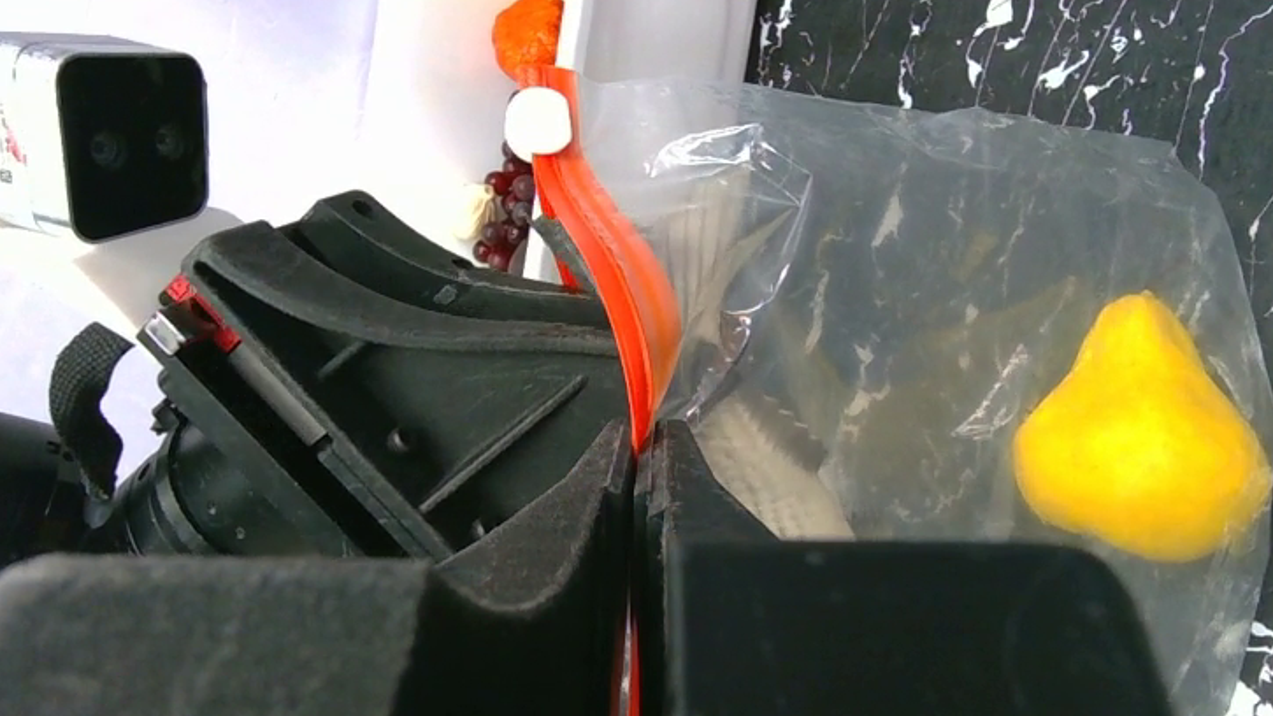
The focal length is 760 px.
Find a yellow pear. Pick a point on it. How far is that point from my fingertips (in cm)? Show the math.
Where the fingertips would meet: pixel (639, 434), depth: about 14.9 cm
Yellow pear: pixel (1138, 457), depth: about 24.6 cm
Ahead = object depth - fingertip depth = 24.6 - 14.9 = 9.7 cm
Right of the fingertips: about 15.7 cm
Down from the fingertips: about 1.9 cm
Total distance = sqrt(ahead^2 + right^2 + down^2) = sqrt(9.7^2 + 15.7^2 + 1.9^2) = 18.6 cm
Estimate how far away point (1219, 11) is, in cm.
28.5
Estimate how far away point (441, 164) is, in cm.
63.2
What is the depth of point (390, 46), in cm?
59.8
